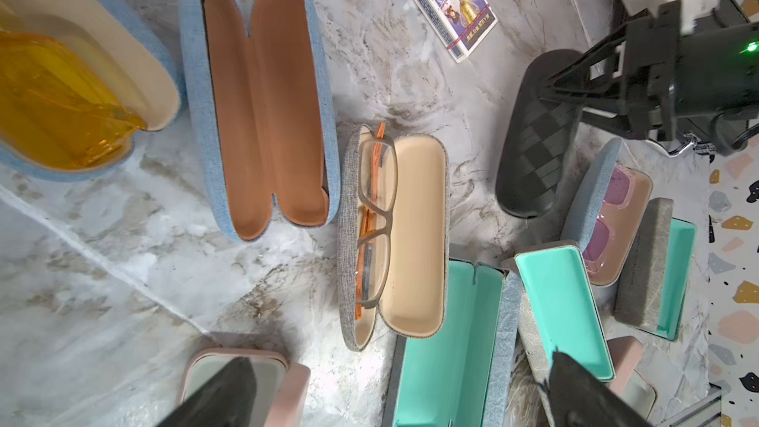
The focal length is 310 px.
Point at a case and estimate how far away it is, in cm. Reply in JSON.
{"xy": [450, 370], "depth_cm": 29.2}
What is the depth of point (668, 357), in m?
0.508
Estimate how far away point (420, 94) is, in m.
0.294
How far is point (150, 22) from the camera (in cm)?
20.2
